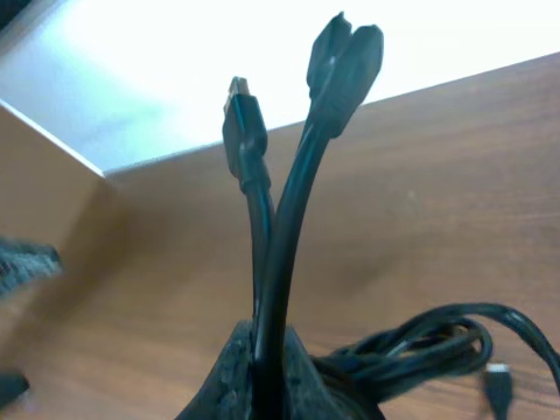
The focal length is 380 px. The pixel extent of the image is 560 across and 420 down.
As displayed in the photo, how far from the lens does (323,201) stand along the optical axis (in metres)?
0.566

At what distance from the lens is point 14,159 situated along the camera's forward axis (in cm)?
91.7

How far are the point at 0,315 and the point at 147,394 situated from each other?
561 mm

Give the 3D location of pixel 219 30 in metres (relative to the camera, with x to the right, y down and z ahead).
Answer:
(-0.093, -0.278, 0.582)

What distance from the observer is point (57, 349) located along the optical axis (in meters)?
0.728

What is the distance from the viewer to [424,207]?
1.539 ft

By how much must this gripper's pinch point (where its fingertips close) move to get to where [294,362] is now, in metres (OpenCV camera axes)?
(0.005, -0.006, -0.024)

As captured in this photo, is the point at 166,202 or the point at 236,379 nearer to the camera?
the point at 236,379

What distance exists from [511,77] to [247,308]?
1.545ft

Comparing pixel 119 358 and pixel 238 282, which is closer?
pixel 238 282

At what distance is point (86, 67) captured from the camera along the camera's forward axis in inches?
28.59

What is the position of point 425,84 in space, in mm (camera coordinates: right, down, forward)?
(220, -190, 576)

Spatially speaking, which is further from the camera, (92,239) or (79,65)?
(92,239)

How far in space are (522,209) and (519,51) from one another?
0.235m

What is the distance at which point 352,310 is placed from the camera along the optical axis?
1.458ft

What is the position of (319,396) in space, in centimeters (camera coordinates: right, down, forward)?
(0.6, 3.0, 6.1)

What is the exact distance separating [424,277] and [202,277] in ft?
1.144

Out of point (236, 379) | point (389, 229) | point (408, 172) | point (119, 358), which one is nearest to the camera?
point (236, 379)

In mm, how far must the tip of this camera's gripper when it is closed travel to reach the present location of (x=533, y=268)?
368

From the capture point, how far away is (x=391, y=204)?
49.7 centimetres

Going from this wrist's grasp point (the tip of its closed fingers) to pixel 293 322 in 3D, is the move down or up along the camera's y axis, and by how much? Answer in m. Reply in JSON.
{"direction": "down", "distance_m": 0.107}

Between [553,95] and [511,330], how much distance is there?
0.294m

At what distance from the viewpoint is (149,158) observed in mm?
957

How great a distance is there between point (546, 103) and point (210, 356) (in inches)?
20.99

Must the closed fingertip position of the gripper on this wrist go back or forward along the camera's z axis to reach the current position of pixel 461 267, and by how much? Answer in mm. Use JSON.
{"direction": "forward", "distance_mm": 310}

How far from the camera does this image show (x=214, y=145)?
83.5cm

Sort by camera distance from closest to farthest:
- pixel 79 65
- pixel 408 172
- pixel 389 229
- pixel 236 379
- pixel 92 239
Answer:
pixel 236 379
pixel 389 229
pixel 408 172
pixel 79 65
pixel 92 239
